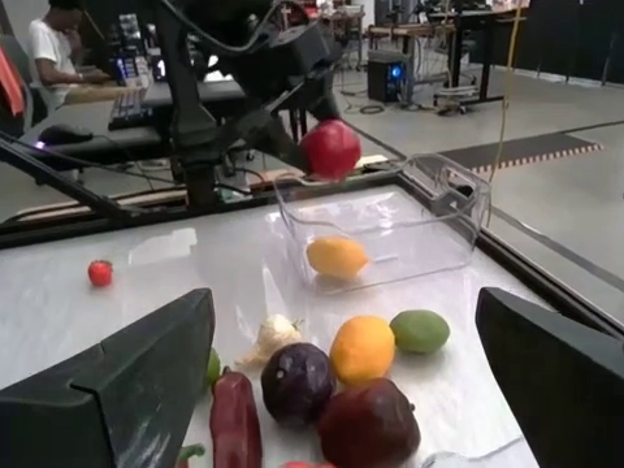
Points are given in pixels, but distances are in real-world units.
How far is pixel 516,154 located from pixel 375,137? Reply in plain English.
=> Straight line: 1.16 m.
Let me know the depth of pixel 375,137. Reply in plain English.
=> It's about 3.77 m away.
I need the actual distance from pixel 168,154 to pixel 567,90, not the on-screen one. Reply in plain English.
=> Estimated: 5.31 m.
